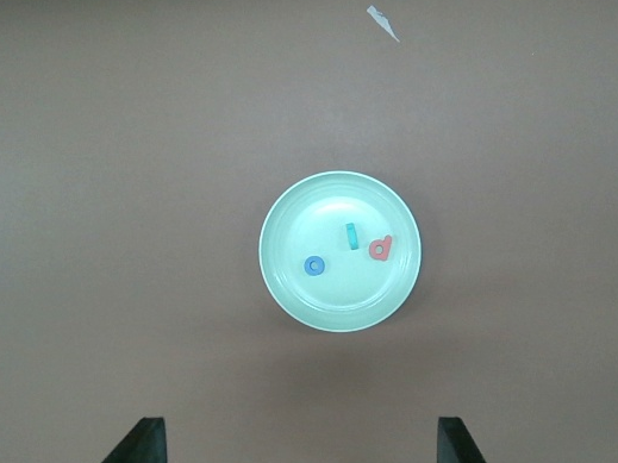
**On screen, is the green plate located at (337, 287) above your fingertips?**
yes

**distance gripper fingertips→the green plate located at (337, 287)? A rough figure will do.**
0.42 m

